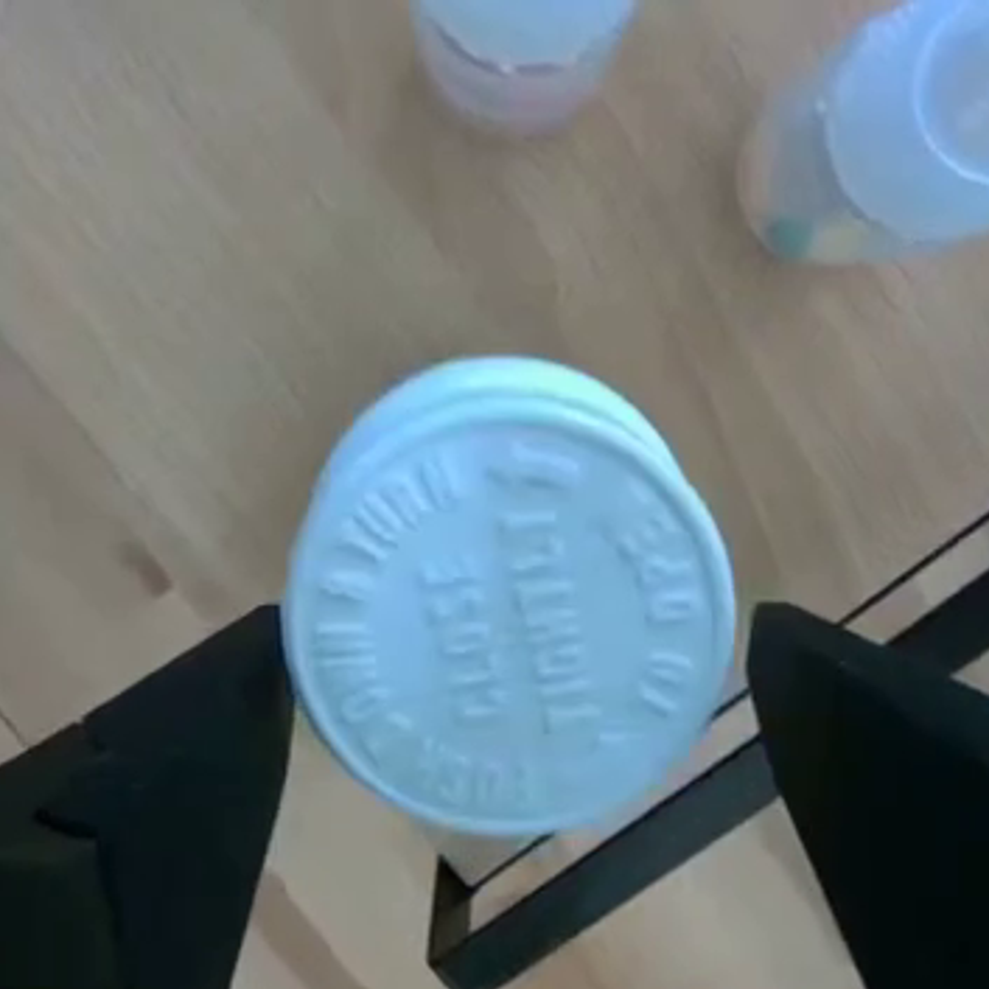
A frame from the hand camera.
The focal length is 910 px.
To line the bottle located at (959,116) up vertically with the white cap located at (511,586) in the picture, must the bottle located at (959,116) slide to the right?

No

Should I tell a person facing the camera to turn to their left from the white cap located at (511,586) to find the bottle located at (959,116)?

Yes

